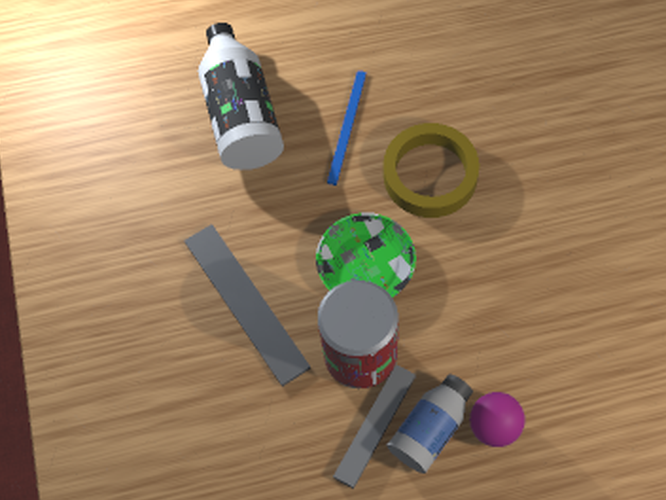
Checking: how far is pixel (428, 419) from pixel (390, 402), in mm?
approximately 56 millimeters
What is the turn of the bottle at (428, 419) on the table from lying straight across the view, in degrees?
approximately 53 degrees
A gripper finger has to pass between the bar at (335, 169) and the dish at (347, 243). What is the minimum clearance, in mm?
approximately 50 millimeters
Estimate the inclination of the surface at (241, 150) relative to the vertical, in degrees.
approximately 1 degree
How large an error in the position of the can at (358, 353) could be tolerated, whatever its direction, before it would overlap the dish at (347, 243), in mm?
approximately 10 millimeters
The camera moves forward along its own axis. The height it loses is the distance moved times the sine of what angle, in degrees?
approximately 65 degrees
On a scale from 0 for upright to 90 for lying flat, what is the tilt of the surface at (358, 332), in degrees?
approximately 90 degrees
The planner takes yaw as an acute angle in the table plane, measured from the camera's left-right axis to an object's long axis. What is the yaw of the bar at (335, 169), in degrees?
approximately 76 degrees
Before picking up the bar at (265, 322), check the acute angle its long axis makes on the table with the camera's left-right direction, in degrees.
approximately 57 degrees
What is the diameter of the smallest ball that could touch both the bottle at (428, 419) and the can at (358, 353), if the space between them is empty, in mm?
approximately 42 millimeters
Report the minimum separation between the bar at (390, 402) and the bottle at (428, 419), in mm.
approximately 13 millimeters
